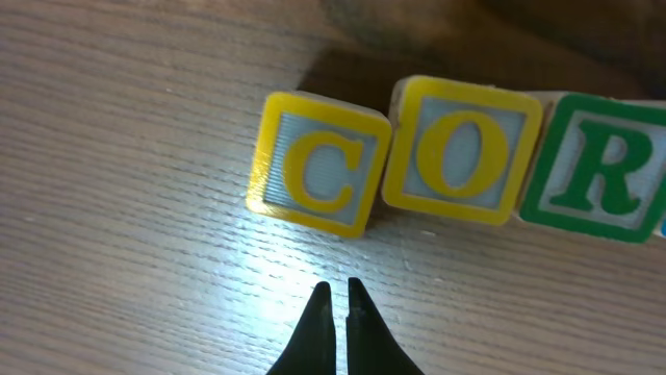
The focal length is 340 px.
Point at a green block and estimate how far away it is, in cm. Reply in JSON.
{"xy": [595, 194], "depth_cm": 7.4}
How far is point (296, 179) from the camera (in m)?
0.080
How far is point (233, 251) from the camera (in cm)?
12.0
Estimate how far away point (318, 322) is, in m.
0.071
